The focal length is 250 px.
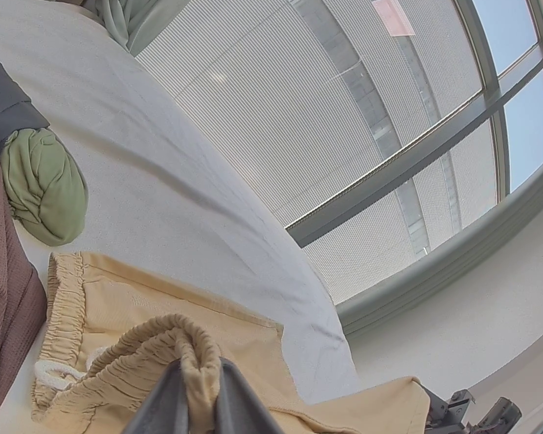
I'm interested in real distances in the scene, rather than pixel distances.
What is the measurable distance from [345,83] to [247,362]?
1314 mm

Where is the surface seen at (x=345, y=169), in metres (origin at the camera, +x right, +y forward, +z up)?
(0.429, 1.486, 0.272)

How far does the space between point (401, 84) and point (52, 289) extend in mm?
1636

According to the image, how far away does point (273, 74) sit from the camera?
1.131 m

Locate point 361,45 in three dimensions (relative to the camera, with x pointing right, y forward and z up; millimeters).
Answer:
(489, 1136, 832)

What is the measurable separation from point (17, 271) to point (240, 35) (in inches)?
48.46

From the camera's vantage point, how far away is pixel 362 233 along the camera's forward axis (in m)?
1.613

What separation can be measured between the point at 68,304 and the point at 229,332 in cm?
26.2

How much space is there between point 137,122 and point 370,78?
121.2 centimetres

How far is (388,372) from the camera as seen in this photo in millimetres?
1684

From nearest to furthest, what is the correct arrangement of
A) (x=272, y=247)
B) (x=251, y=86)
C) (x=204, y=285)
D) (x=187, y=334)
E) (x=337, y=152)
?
(x=187, y=334)
(x=204, y=285)
(x=272, y=247)
(x=251, y=86)
(x=337, y=152)

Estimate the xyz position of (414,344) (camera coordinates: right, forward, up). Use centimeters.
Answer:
(111.3, 172.6, -91.1)

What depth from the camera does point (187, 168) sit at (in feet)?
1.974

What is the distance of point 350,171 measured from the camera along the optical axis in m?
1.503

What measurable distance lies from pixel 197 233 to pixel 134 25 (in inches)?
36.24

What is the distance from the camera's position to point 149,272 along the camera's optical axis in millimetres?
264

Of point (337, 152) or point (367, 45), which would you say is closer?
point (367, 45)

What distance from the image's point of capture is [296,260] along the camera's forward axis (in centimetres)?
120.0

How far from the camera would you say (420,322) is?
5.903ft

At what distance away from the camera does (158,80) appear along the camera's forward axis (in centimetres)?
100.7

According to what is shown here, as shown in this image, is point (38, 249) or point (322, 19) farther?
point (322, 19)

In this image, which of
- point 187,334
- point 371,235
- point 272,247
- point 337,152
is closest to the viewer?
point 187,334

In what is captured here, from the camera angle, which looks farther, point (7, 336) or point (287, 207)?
point (287, 207)
